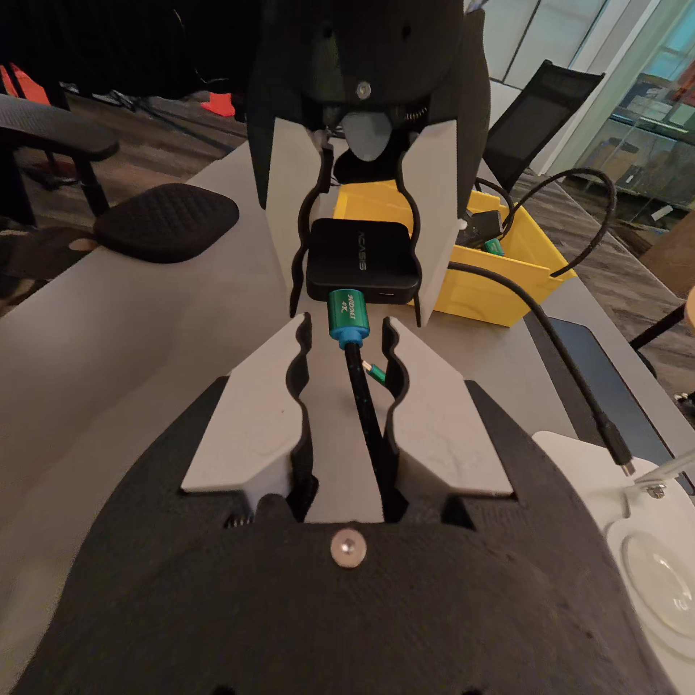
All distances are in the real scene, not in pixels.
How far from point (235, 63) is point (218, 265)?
0.695ft

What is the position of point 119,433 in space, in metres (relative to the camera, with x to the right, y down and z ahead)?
(-0.172, 0.065, 0.220)

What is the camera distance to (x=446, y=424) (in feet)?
0.255

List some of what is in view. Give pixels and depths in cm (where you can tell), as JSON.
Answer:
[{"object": "cable", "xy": [363, 395]}, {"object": "table", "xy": [113, 338], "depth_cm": 27.1}]

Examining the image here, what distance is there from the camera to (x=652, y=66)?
3343 mm

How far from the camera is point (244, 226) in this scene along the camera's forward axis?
444 mm

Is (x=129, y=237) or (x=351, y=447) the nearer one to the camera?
(x=351, y=447)

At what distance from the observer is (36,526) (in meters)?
0.176

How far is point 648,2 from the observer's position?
3.010 meters

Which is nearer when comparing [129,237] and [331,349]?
[331,349]

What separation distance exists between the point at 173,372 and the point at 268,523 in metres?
0.251

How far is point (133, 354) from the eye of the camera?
26.5cm

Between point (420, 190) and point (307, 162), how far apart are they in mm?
56

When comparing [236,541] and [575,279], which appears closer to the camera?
[236,541]

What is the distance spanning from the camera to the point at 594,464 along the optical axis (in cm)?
29.1

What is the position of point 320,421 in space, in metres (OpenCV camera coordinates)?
(-0.024, 0.066, 0.262)

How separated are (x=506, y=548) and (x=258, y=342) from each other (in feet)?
0.931

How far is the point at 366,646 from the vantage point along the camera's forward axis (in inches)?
1.56
